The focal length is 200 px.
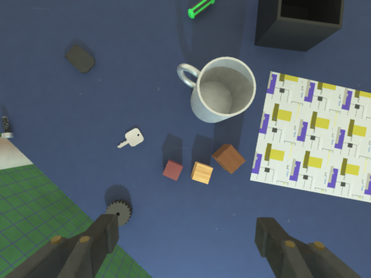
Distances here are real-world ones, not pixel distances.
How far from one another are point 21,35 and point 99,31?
0.443 feet

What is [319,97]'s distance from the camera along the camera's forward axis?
378 millimetres

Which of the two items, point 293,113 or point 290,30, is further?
point 293,113

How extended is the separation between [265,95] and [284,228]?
0.836 ft

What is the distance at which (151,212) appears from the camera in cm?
35.9

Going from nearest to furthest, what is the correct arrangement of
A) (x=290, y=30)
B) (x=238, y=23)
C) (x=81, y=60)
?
(x=290, y=30), (x=81, y=60), (x=238, y=23)

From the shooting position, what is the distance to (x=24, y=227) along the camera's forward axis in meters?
0.607

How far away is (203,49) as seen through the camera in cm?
36.5

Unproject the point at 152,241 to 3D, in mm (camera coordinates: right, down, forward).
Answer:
(-61, 187, 359)

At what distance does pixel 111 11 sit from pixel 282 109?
0.364 meters

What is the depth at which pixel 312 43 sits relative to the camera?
346 millimetres

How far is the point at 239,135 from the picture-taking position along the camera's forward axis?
369 mm

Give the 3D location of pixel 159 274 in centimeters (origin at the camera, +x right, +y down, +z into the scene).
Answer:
(-4.8, 24.9, 36.0)

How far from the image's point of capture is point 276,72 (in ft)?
1.225

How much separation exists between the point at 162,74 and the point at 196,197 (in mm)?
234

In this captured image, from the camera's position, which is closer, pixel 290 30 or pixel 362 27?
pixel 290 30

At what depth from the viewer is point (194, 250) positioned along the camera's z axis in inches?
14.32
